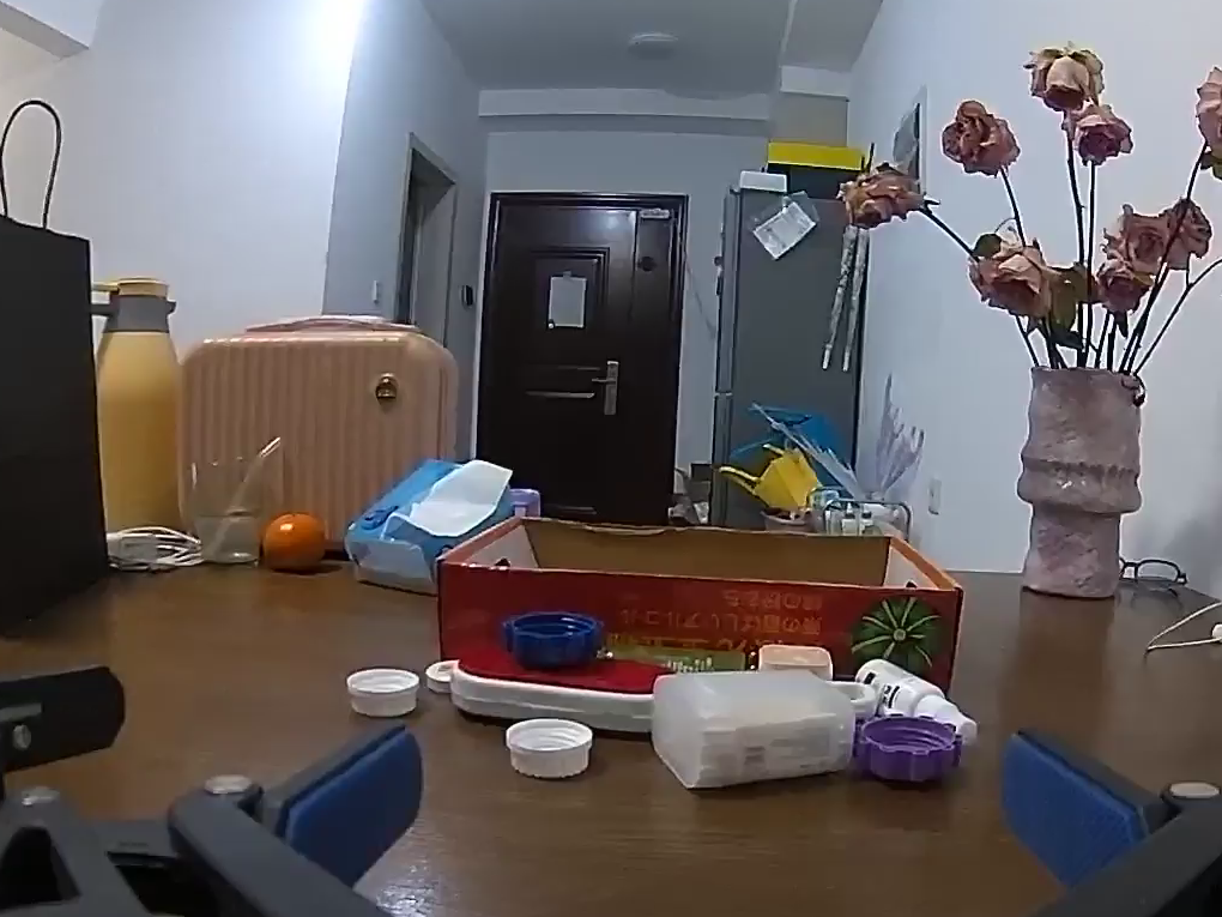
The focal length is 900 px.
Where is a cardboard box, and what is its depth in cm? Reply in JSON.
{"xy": [675, 596], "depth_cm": 54.7}
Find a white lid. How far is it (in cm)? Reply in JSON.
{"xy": [548, 747], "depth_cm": 41.0}
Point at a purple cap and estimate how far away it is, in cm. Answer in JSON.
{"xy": [894, 747], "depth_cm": 41.1}
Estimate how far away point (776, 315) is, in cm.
342.8
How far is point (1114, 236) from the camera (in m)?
0.761
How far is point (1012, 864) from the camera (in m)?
0.336
